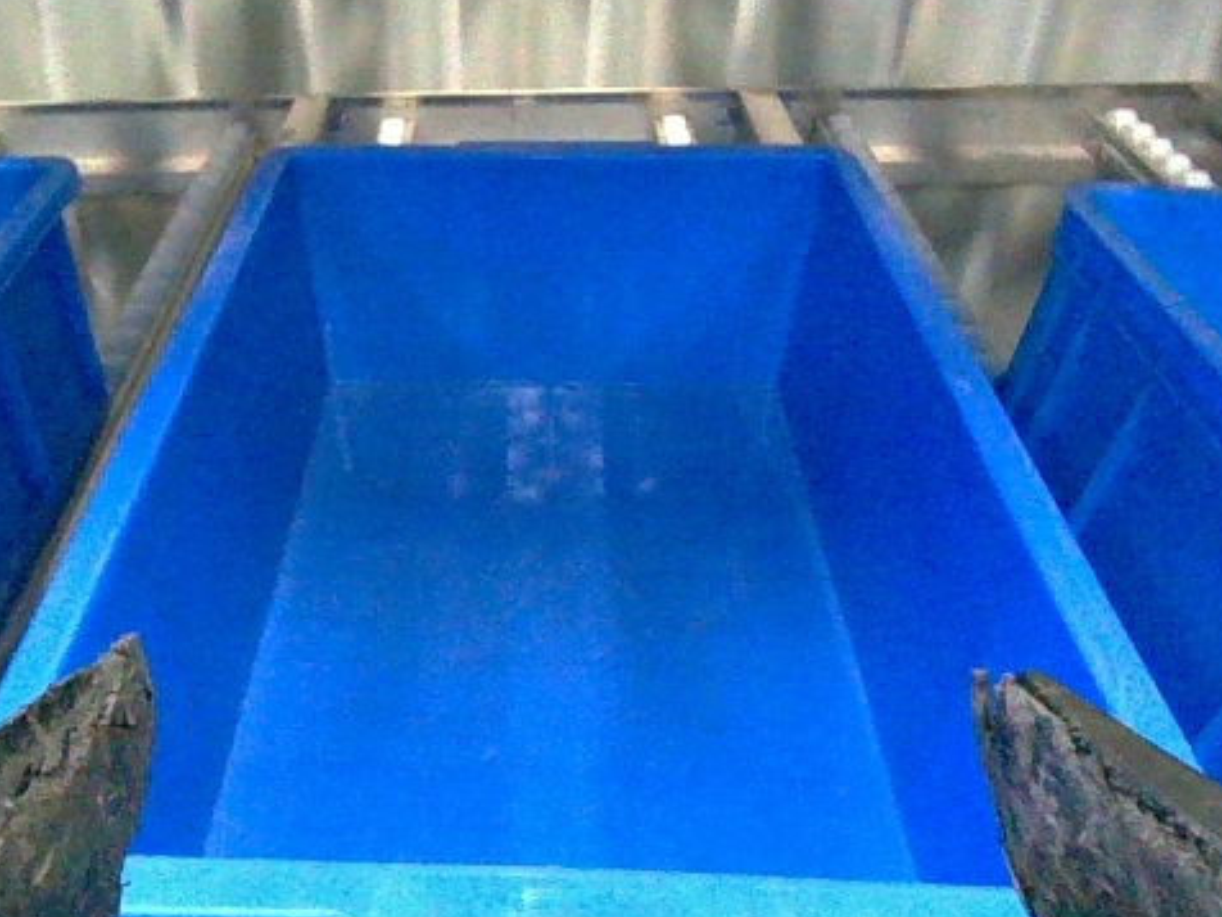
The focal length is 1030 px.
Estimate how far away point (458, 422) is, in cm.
72.1
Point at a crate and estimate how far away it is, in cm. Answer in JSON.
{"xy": [568, 522], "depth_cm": 63.9}
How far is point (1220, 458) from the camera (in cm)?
42.5
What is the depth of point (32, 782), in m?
0.08
